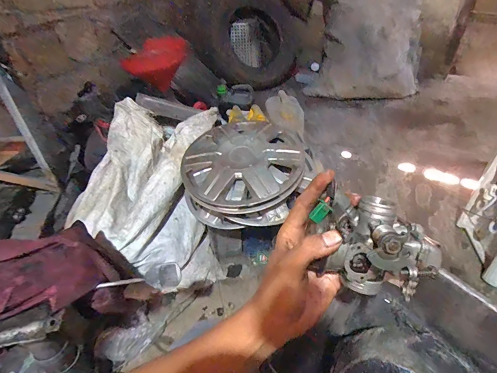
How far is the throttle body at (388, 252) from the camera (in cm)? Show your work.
Edge pixels: (322, 260), (441, 260)
Real span ≈ 10.9 cm
Apparent span = 441 - 322 = 119 px
Focal length ≈ 300 px
Distance from the camera = focal length * real span / apparent span = 300 * 10.9 / 119 = 27.5 cm
